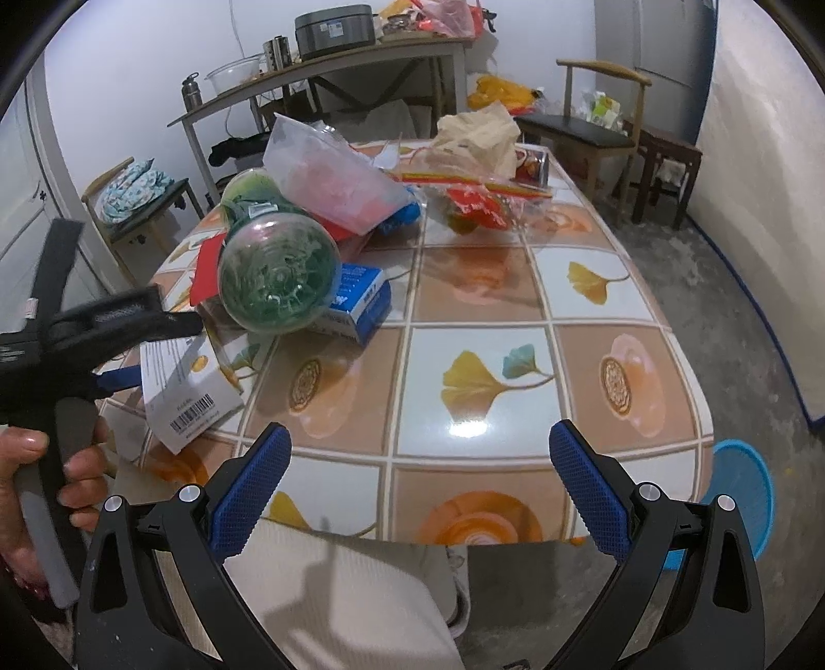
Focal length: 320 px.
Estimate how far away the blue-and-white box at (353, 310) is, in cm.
21.2
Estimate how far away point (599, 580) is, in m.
0.395
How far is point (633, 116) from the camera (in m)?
1.063
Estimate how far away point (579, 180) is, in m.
1.226
